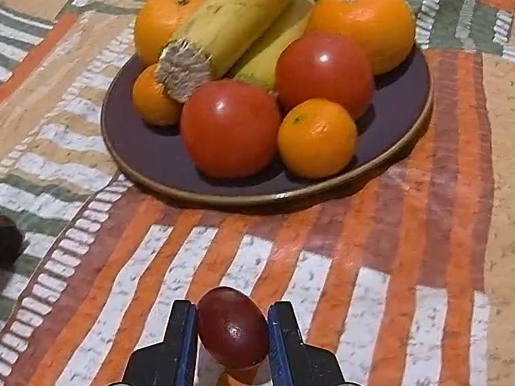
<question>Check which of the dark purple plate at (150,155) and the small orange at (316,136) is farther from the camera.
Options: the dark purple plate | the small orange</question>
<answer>the dark purple plate</answer>
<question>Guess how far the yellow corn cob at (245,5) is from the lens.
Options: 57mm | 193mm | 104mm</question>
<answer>193mm</answer>
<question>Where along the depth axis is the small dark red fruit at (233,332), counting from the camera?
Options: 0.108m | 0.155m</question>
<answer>0.108m</answer>
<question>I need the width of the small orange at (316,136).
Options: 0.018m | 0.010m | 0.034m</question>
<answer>0.034m</answer>
